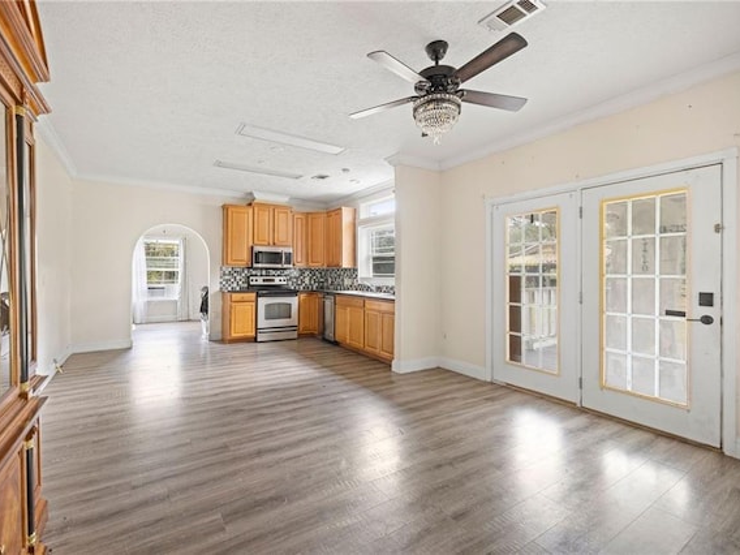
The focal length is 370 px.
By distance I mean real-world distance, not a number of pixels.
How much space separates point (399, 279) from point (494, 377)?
5.27 ft

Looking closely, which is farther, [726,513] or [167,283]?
[167,283]

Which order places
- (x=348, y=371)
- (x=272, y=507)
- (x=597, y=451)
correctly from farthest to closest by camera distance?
(x=348, y=371) → (x=597, y=451) → (x=272, y=507)

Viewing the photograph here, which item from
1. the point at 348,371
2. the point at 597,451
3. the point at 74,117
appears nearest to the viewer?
the point at 597,451

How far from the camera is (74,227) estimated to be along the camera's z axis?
5.62 metres

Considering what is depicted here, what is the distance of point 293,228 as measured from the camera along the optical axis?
7515 mm

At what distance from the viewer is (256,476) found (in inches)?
91.1

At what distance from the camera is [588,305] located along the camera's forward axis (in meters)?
3.52

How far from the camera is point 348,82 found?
2.93m

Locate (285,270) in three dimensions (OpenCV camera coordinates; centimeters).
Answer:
(-175, -15, 770)

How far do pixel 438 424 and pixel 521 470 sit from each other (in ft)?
2.74

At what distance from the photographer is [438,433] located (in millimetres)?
2982

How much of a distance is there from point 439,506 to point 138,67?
11.5ft

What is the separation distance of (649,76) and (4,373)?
419cm

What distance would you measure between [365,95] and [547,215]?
2196mm

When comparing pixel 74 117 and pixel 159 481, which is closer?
pixel 159 481

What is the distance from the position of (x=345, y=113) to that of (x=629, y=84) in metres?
2.32

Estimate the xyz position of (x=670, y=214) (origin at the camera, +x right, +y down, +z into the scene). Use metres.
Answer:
(2.35, -0.50, 3.01)

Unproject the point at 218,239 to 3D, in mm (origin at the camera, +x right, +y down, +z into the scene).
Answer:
(-2844, -717, 6898)

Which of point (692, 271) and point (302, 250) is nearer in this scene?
point (692, 271)

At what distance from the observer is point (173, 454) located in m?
2.56

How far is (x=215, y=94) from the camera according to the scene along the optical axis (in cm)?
310

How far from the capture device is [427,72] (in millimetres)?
2363
